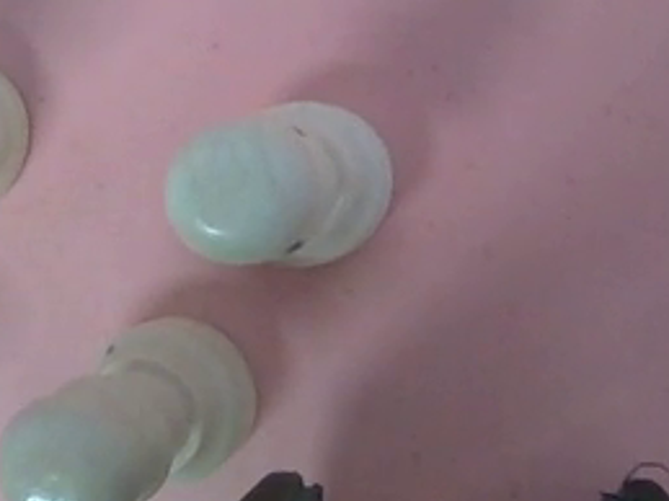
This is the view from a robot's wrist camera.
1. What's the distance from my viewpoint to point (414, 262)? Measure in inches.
Approximately 3.9 in
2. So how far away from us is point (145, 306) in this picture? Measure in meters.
Approximately 0.106 m
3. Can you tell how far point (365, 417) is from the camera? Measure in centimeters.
Approximately 10.2 cm
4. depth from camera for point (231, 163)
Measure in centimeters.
Approximately 7.4 cm
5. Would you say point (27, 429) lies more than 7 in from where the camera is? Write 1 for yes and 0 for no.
0
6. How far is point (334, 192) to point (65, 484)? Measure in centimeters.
Approximately 3.0 cm
